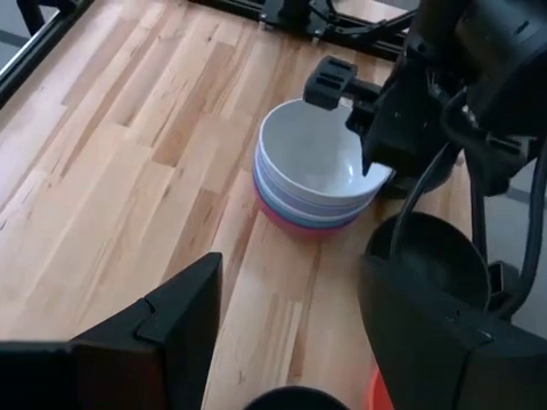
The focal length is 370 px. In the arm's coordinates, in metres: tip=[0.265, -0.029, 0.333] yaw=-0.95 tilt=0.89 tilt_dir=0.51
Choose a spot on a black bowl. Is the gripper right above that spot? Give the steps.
Black bowl: pixel (438, 256)
Where the gripper would land: (229, 383)
Error right in the image ≈ 0.261 m
Error up in the image ≈ 0.148 m
Image right, in the arm's axes = (cos(yaw), sin(yaw)) = (cos(-0.95), sin(-0.95)) = (0.582, -0.813)
Image up, in the arm's axes = (-sin(yaw), cos(yaw)) = (0.813, 0.582)
Move = error right × image right + error up × image up = 0.261 × (0.582, -0.813) + 0.148 × (0.813, 0.582) = (0.272, -0.126) m
Target = tip + move = (0.265, -0.029) + (0.272, -0.126) = (0.537, -0.155) m
Distance to move = √(0.272² + (-0.126)²) = 0.300 m
Lined up (within 0.02 m)? 0.300 ≥ 0.02, so no
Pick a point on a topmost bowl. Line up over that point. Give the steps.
Topmost bowl: pixel (309, 146)
Where the gripper would land: (229, 383)
Error right in the image ≈ 0.089 m
Error up in the image ≈ 0.282 m
Image right, in the arm's axes = (cos(yaw), sin(yaw)) = (cos(-0.95), sin(-0.95)) = (0.582, -0.813)
Image up, in the arm's axes = (-sin(yaw), cos(yaw)) = (0.813, 0.582)
Move = error right × image right + error up × image up = 0.089 × (0.582, -0.813) + 0.282 × (0.813, 0.582) = (0.281, 0.092) m
Target = tip + move = (0.265, -0.029) + (0.281, 0.092) = (0.546, 0.063) m
Distance to move = √(0.281² + 0.092²) = 0.296 m
Lined up before the move (within 0.02 m)? 0.296 ≥ 0.02, so no
